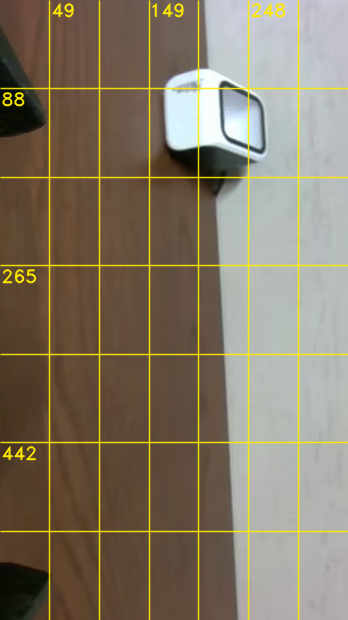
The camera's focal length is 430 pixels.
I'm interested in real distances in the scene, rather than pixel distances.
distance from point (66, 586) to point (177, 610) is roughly 19 centimeters
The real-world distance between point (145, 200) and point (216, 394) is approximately 26 centimeters.
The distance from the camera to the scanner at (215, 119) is 47 centimeters.
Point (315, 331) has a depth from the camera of 53 centimeters.
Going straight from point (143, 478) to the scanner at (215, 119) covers 38 centimeters.
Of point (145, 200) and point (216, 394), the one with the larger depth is point (216, 394).
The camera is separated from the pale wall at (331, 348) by 52 centimeters.
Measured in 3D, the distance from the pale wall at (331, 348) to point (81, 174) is 35 centimeters.
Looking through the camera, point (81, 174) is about 37 centimeters away.
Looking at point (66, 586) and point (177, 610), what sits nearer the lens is point (66, 586).
